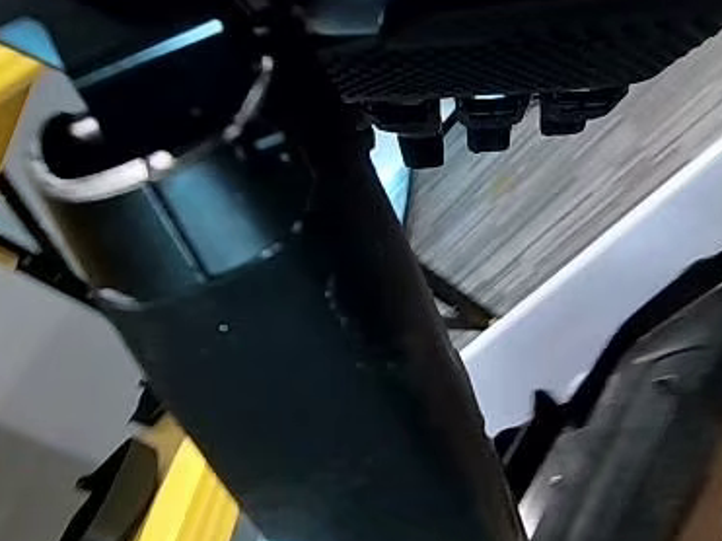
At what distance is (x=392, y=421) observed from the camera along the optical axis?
68 millimetres

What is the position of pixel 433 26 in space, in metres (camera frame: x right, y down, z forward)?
(0.008, -0.025, 0.061)

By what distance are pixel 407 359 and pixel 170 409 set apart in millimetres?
28

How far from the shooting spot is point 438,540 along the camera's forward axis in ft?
0.249

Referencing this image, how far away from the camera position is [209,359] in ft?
0.209

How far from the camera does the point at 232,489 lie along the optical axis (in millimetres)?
74

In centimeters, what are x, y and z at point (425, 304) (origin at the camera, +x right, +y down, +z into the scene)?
(0.8, 0.4, 7.2)

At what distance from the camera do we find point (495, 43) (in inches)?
2.57

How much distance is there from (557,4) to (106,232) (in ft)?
0.158

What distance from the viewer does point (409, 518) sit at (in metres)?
0.074

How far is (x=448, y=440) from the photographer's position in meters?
0.074

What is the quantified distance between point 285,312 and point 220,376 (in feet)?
0.035

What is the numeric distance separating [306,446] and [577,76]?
5.7 cm

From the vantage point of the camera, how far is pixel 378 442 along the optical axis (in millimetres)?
69

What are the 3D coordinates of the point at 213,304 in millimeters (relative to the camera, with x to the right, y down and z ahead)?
(-14, 3, 61)

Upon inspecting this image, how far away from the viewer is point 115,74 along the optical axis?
0.058 meters

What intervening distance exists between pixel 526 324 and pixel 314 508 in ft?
1.277
